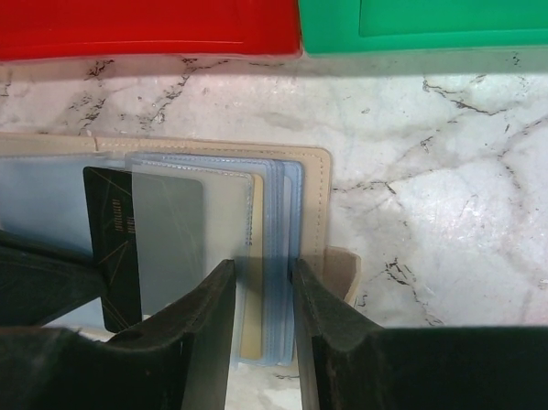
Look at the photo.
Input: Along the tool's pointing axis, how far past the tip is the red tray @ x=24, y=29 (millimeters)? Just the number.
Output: 38
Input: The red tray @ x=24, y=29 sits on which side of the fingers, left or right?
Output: left
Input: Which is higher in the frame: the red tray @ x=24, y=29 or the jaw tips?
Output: the red tray @ x=24, y=29
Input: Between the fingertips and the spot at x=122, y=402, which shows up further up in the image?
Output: the fingertips
